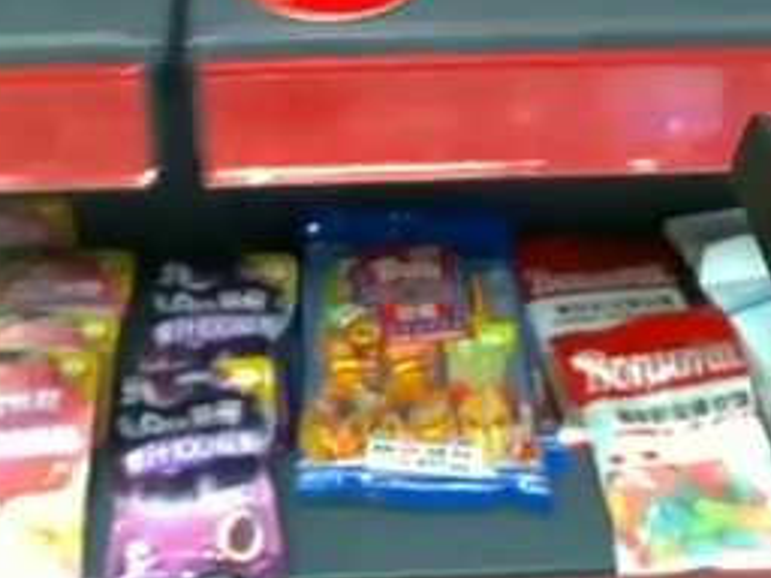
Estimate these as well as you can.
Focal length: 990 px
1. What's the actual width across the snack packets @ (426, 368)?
16.2 cm
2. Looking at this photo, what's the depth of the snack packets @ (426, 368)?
68.7 cm
